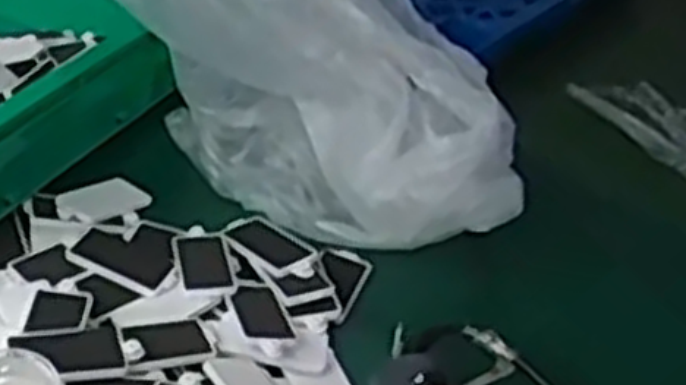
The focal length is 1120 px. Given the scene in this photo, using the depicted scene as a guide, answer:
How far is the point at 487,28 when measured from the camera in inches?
99.11

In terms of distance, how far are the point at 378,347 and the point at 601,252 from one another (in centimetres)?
29.2

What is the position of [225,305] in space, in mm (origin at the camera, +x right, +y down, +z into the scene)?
(-66, 63, 625)

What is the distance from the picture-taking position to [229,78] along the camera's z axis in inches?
26.76

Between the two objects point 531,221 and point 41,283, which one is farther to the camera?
point 531,221

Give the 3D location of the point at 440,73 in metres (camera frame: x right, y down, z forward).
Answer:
(0.054, -0.067, 0.640)

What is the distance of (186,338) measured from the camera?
596mm

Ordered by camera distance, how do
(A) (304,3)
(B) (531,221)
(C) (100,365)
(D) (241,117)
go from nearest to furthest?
(C) (100,365) < (A) (304,3) < (D) (241,117) < (B) (531,221)

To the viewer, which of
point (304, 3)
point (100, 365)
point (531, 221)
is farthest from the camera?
point (531, 221)

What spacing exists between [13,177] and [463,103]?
0.874 ft

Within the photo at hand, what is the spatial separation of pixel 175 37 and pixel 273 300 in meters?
0.165

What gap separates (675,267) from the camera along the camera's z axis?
822 mm

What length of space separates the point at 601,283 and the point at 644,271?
0.037 metres

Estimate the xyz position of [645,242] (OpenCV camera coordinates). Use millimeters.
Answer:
(210, 34, 819)

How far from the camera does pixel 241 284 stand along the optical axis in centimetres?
64.6

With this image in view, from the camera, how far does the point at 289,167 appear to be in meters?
0.712

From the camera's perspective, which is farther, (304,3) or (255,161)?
(255,161)

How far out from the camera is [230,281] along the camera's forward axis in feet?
2.093

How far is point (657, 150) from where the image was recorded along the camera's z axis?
7.655ft

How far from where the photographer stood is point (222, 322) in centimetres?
61.4

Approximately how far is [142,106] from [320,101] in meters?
0.143

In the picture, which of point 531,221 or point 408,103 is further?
point 531,221

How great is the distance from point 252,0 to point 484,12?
75.85 inches
